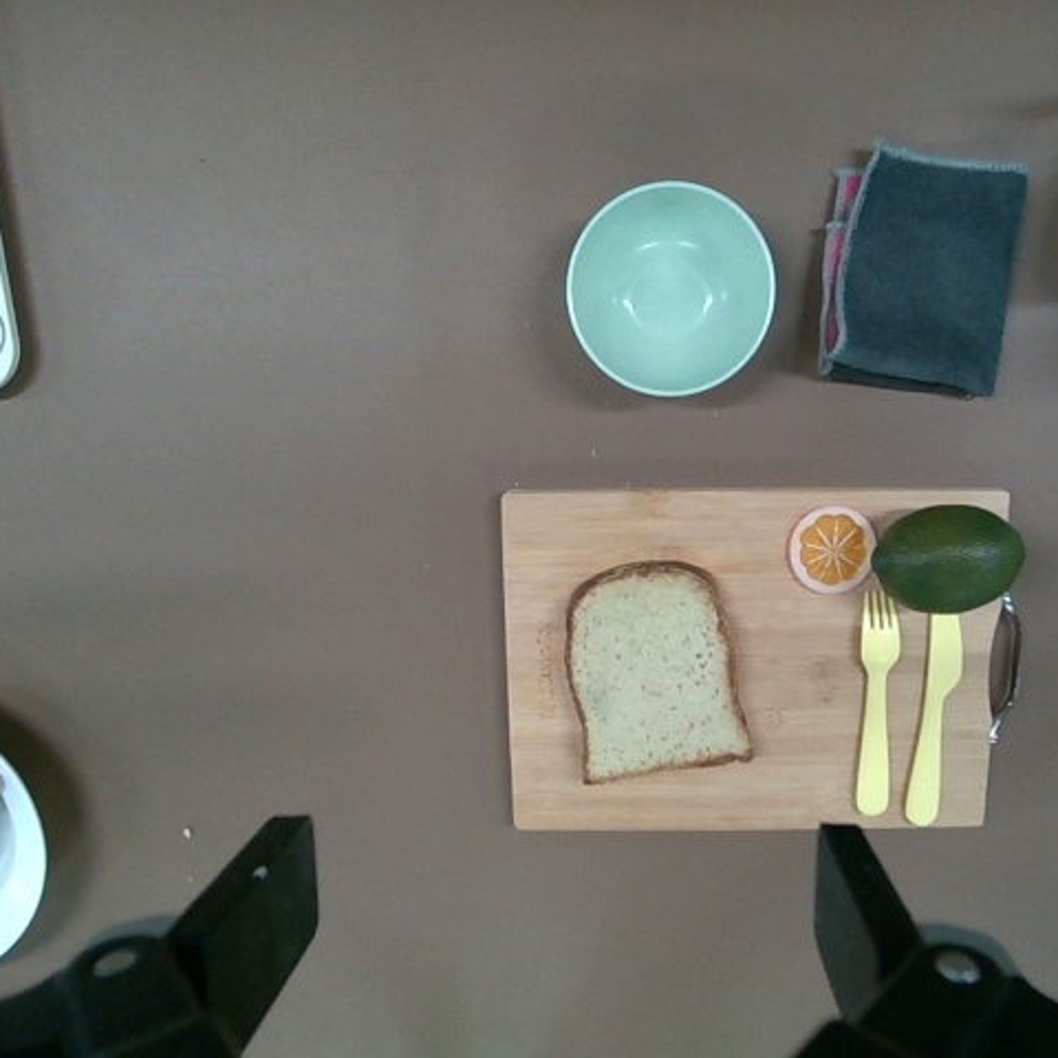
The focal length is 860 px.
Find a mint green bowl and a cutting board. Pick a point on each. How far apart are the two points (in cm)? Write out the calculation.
Mint green bowl: pixel (671, 281), depth ≈ 52.6 cm
Cutting board: pixel (792, 633), depth ≈ 56.6 cm
Difference in the image plane ≈ 23.7 cm
Depth difference = 56.6 - 52.6 = 4.0 cm
Total distance = √(difference in the image plane² + depth difference²) = √(23.7² + 4.0²) = 24.0 cm
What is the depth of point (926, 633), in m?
0.563
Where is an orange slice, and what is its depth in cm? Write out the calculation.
Position in the image: (832, 541)
Opposite edges: (823, 591), (837, 508)
Size in the image = √((837 - 823)² + (591 - 508)²) = 84 px
Actual size ≈ 5.5 cm
Distance = focal length × actual size / size in the image = 860 × 5.5 / 84 = 56.3 cm
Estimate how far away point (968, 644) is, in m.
0.564
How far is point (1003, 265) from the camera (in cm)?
52.0
